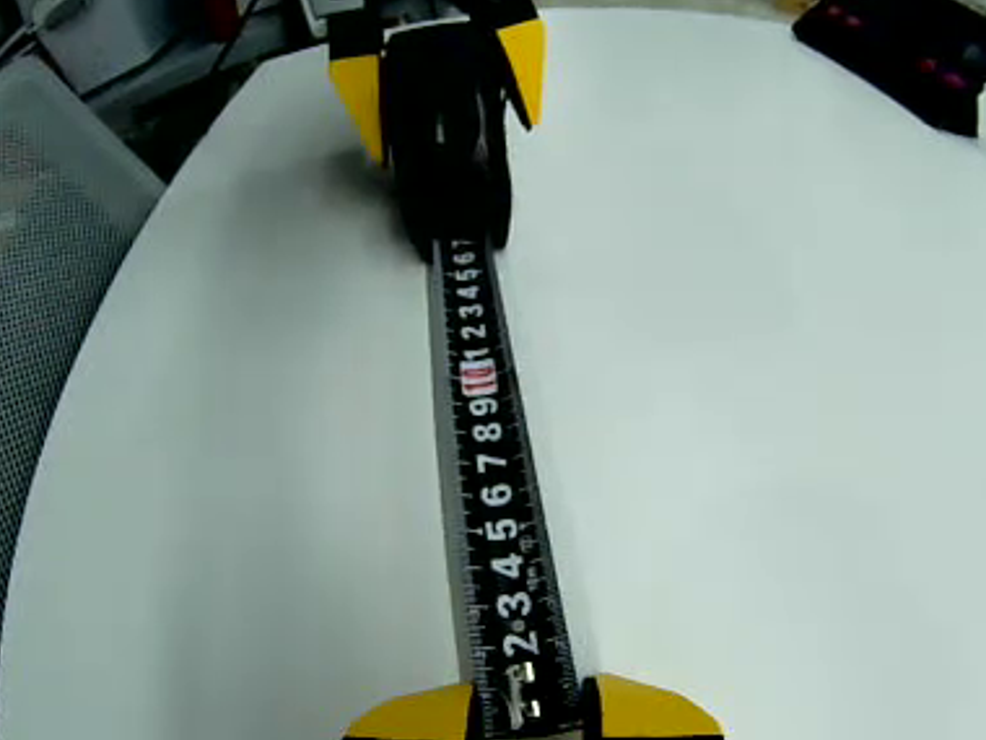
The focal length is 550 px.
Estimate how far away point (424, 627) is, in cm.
13.2
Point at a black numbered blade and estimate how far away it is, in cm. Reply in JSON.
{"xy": [522, 673], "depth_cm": 11.6}
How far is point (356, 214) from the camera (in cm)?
23.2
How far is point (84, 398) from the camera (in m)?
0.181
